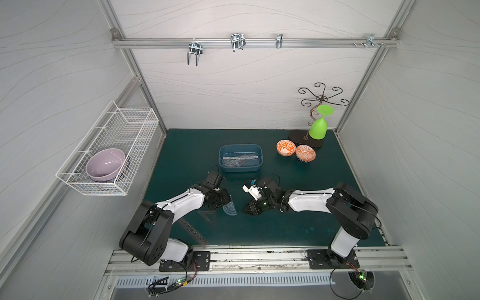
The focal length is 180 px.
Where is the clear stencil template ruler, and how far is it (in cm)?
(236, 161), 106.4 cm
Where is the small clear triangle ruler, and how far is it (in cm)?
(211, 218), 86.8 cm
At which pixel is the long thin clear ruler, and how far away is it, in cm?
(237, 157), 107.7 cm
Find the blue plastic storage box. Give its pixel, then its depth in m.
(232, 157), 1.080 m
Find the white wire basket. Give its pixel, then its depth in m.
(122, 135), 0.774 m
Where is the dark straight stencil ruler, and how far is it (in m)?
(199, 237), 0.815 m
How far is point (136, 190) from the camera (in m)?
0.95
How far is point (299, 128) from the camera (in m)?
1.27
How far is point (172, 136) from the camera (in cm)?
121.6
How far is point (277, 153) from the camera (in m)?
1.08
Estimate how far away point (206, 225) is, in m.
0.85
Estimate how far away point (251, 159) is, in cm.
108.9
